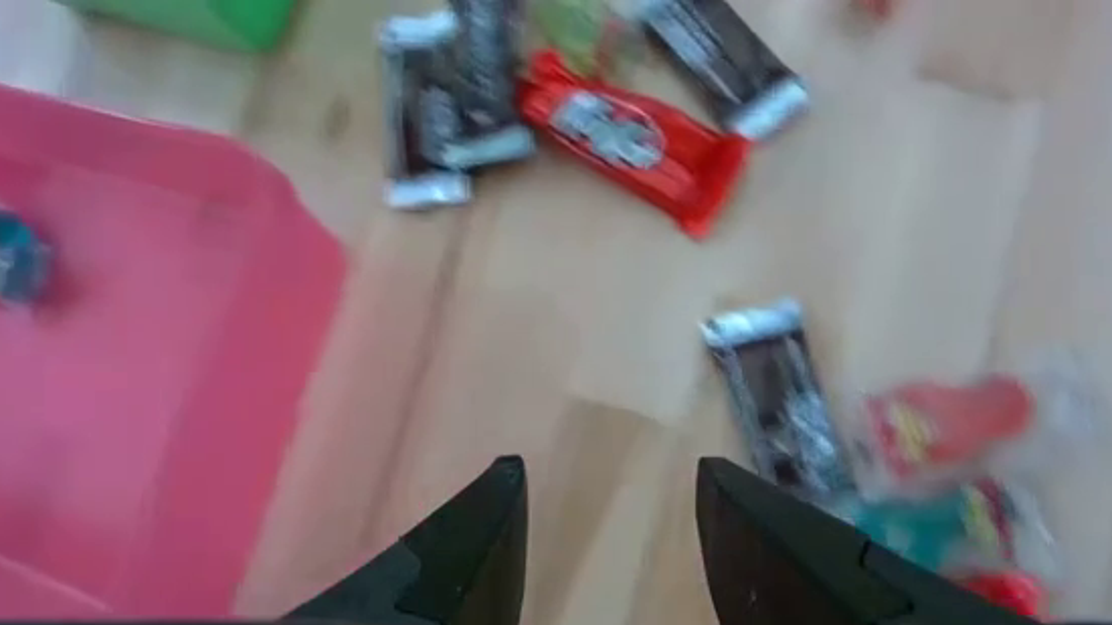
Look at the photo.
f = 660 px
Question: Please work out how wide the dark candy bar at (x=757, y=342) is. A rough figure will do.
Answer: 0.03 m

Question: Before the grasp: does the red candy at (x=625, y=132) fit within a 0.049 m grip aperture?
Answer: yep

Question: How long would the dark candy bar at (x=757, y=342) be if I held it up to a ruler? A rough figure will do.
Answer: 0.06 m

